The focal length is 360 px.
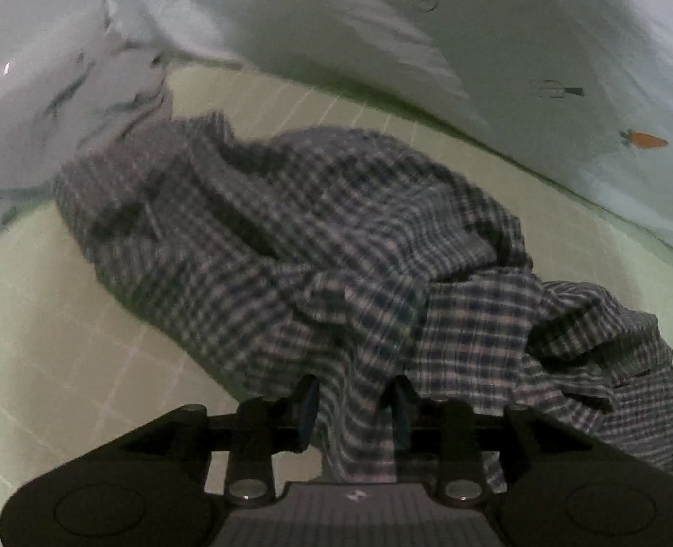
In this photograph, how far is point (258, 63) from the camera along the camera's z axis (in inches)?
17.05

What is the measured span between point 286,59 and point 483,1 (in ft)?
0.85

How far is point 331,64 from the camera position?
40.3 centimetres

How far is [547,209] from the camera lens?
0.41 m

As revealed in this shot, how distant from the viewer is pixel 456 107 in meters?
0.40

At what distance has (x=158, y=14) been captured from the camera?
0.38m

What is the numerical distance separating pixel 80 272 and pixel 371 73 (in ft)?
1.27

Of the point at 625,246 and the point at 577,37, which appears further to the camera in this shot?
the point at 625,246

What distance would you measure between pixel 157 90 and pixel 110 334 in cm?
33.1

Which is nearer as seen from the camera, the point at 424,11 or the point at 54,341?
the point at 54,341

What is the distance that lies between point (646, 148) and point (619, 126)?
56 millimetres

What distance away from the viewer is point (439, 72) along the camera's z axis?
36.7 cm

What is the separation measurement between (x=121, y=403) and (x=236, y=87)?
427 mm

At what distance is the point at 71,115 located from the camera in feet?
1.05

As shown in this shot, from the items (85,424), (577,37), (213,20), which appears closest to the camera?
(85,424)

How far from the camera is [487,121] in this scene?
404 mm

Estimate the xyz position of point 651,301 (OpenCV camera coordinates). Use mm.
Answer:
(457, 35, 373)

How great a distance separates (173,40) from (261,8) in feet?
0.54

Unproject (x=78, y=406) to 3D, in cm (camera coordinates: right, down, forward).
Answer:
(-18.7, 9.2, 19.6)

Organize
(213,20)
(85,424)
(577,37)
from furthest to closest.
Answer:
(213,20) → (577,37) → (85,424)

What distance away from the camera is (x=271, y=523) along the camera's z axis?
47 mm

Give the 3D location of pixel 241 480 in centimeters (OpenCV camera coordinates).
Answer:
(-1.9, 4.0, 6.0)

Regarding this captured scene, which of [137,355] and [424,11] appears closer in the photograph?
[137,355]
